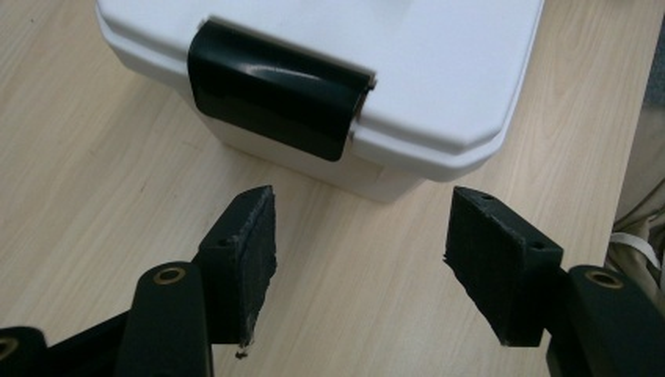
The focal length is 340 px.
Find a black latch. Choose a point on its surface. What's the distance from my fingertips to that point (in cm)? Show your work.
Where the fingertips would meet: at (361, 211), depth ≈ 11.4 cm
Black latch: at (275, 102), depth ≈ 13.0 cm
Ahead = object depth − fingertip depth = 13.0 − 11.4 = 1.6 cm
Right of the fingertips ≈ -3.1 cm
Down from the fingertips ≈ -4.0 cm
Distance = √(ahead² + right² + down²) = √(1.6² + (-3.1)² + (-4.0)²) = 5.3 cm
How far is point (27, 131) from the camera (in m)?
0.272
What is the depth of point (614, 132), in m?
0.286
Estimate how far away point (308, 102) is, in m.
0.127
